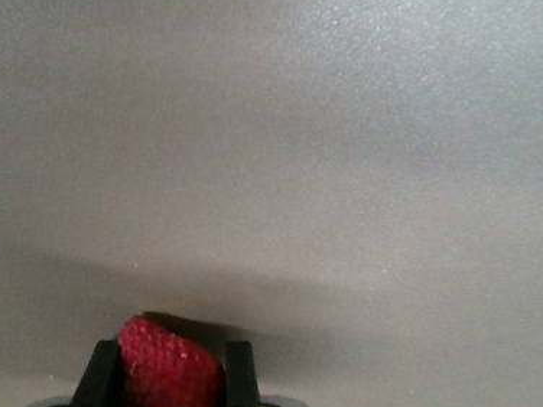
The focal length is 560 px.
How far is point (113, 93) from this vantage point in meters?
0.131

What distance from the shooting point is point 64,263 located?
14.6 cm

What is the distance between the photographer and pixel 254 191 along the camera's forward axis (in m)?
0.142

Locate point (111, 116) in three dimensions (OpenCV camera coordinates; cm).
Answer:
(-3.9, -2.1, 13.3)

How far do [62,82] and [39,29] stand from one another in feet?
0.044

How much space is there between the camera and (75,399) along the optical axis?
5.10 inches

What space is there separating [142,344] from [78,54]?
0.075m

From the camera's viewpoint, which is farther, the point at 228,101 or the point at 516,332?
the point at 516,332

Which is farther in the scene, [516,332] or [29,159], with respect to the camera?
[516,332]

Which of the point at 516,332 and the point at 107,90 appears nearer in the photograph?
the point at 107,90

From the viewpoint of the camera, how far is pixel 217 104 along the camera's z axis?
5.26 inches

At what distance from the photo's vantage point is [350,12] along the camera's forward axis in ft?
0.421

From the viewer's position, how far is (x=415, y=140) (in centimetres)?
14.1

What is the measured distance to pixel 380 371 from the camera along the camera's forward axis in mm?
165

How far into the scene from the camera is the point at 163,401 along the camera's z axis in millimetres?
133

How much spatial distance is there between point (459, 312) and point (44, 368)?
0.386 ft

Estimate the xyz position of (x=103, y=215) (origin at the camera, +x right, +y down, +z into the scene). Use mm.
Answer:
(-44, 3, 142)

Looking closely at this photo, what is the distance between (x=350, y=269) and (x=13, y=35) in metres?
0.103

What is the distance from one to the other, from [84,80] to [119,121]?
0.013 metres

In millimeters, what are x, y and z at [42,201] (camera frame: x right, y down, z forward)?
(-59, 0, 139)
